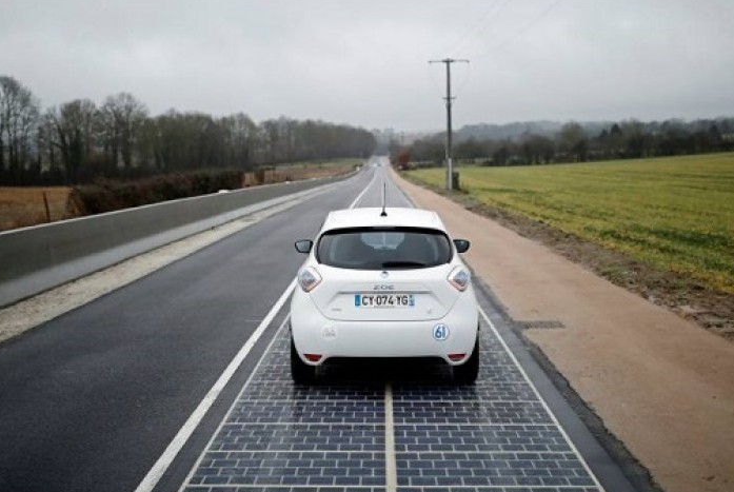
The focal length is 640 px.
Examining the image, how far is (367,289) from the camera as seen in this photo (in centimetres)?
578

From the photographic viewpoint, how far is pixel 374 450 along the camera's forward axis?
194 inches

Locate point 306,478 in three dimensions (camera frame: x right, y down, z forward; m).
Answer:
(-0.42, 1.64, 4.48)

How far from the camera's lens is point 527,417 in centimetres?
552

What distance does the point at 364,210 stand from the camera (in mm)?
7255

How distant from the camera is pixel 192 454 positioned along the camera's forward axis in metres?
4.84

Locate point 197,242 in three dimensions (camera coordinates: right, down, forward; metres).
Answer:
(-4.82, -0.09, 18.32)

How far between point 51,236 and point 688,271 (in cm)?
1260

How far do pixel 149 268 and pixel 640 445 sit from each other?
36.6 ft

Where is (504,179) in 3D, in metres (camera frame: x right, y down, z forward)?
(16.28, -7.81, 74.75)

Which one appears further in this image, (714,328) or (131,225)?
(131,225)

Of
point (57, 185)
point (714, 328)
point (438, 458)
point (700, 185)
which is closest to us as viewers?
point (438, 458)

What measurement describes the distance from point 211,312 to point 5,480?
507 centimetres

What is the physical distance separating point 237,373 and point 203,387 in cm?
49

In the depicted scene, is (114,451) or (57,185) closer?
(114,451)

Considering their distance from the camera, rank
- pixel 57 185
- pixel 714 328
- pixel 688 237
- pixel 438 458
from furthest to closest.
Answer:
1. pixel 57 185
2. pixel 688 237
3. pixel 714 328
4. pixel 438 458

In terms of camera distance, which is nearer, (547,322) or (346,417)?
(346,417)

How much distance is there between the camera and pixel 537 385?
6.33m

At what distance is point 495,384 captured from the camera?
251 inches

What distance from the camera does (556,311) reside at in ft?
31.3

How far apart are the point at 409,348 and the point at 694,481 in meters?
2.46

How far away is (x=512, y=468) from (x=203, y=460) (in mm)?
2270

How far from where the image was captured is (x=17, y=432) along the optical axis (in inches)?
208
